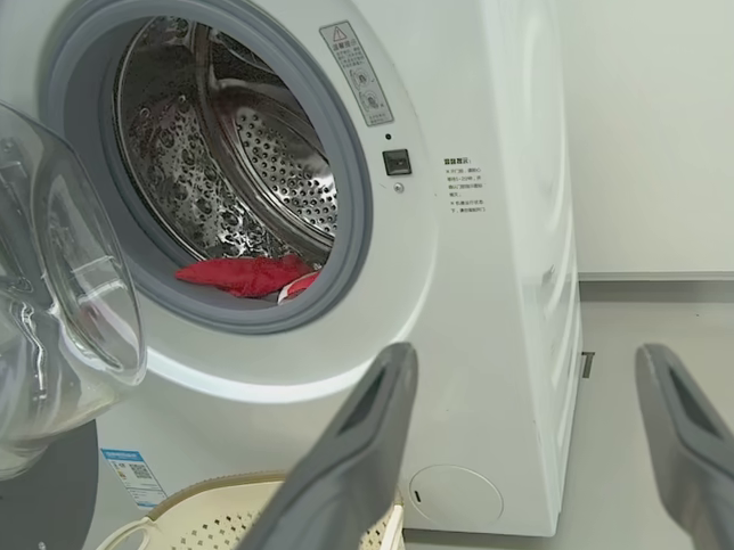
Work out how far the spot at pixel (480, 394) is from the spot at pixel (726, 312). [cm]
77.2 cm
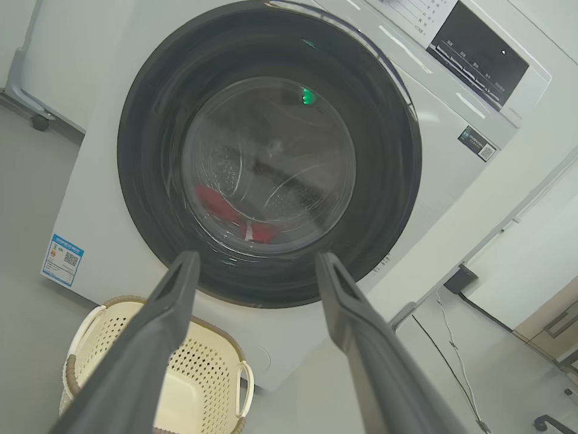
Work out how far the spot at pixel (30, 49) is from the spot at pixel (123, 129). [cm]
98.0 cm
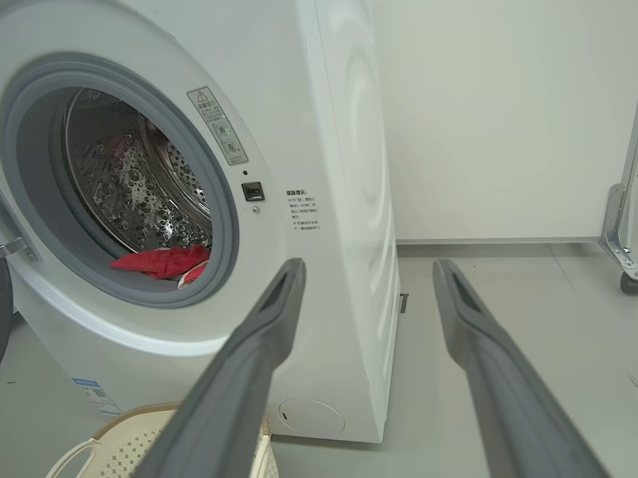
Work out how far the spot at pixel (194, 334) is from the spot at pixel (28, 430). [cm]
59.1 cm
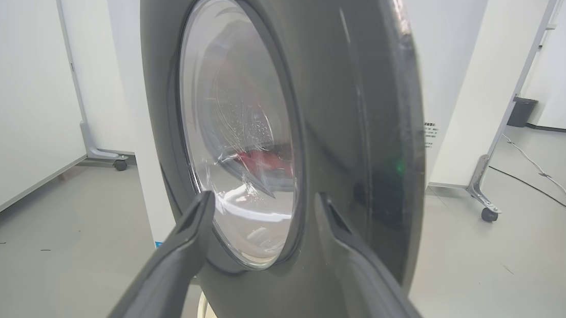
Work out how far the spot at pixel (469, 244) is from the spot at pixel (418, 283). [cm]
36.5 cm
